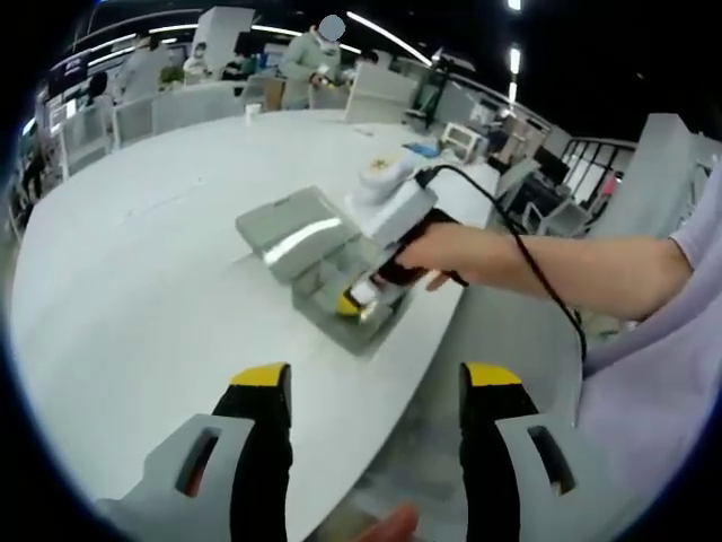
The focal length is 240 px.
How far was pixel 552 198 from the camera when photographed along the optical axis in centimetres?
196.1

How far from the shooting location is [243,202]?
1.416ft

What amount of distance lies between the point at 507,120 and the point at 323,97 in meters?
4.555

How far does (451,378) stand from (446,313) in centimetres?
11.4

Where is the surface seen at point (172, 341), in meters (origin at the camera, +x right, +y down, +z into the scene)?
(-0.244, 0.097, 0.207)

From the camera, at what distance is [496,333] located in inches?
14.19

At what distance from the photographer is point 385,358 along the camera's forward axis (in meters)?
0.291

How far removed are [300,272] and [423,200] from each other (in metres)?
0.182

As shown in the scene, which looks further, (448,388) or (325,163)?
(325,163)

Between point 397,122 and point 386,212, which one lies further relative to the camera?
point 397,122

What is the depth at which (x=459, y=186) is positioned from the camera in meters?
0.889

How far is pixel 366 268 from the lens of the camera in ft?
1.128

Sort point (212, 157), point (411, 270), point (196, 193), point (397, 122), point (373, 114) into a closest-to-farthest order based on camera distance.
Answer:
point (411, 270)
point (196, 193)
point (212, 157)
point (373, 114)
point (397, 122)

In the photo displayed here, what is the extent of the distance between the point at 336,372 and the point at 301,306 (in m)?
0.095

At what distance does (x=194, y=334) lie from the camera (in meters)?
0.227

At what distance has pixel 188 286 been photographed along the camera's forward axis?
0.881 feet

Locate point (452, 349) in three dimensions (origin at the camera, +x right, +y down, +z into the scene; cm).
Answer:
(12.6, 13.3, 33.7)

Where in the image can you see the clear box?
(339, 283)

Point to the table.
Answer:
[137,306]
